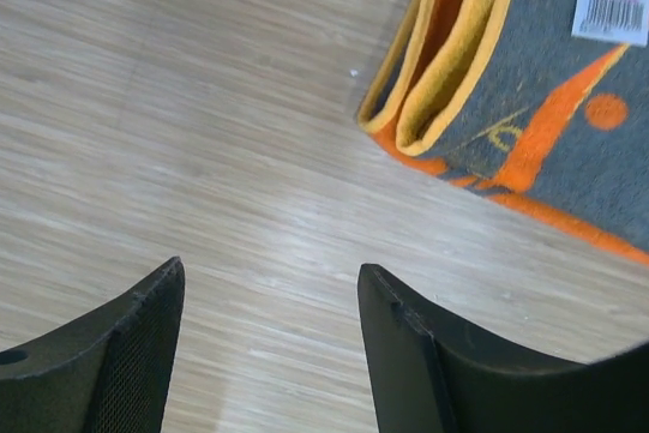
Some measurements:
The forward offset of the towel near (541, 119) from the gripper's fingertips along the gripper's axis is eleven centimetres.
To center on the white label near (613, 7), the arm must translate right.
To line the gripper up with the towel near (541, 119), it needs to move fourteen centimetres to the right.
The axial distance from the jaws to the white label near (613, 7) is eleven centimetres.
